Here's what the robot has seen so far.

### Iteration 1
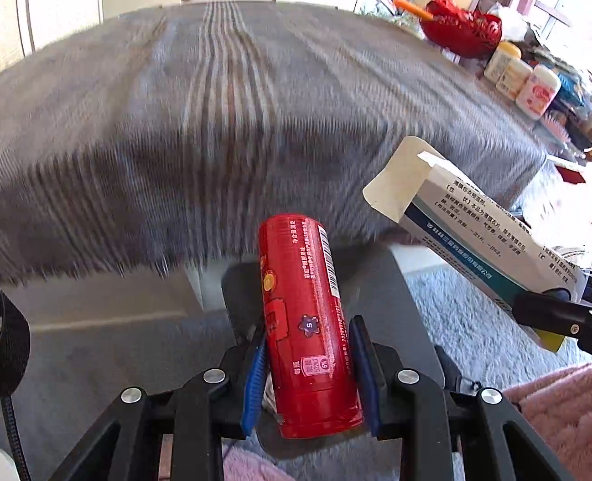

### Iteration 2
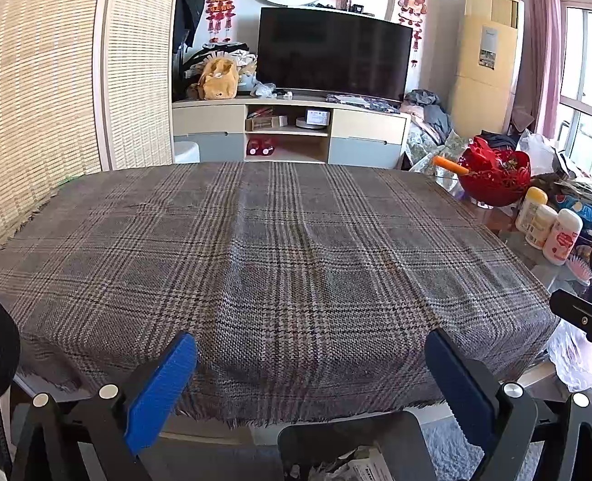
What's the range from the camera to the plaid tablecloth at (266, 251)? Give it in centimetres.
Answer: 35.5 cm.
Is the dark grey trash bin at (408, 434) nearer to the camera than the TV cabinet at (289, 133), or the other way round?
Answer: The dark grey trash bin.
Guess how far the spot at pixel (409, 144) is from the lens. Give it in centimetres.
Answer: 164.5 cm.
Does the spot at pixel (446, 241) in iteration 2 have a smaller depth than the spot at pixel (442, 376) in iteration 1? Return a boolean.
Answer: False
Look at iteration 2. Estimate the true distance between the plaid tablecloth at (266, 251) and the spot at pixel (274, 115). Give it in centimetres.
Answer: 150.5 cm.
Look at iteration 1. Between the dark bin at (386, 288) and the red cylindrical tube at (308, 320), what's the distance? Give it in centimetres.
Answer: 21.1 cm.
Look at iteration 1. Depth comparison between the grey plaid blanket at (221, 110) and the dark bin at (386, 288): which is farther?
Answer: The dark bin.
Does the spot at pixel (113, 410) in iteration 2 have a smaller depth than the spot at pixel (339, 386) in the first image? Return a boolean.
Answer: True
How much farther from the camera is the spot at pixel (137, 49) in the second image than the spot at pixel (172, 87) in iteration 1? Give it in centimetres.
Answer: 53.6 cm.
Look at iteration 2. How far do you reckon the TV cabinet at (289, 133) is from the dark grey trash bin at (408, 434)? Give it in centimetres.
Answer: 160.8 cm.
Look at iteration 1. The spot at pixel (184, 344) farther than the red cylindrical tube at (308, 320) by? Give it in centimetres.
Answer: 33.3 cm.
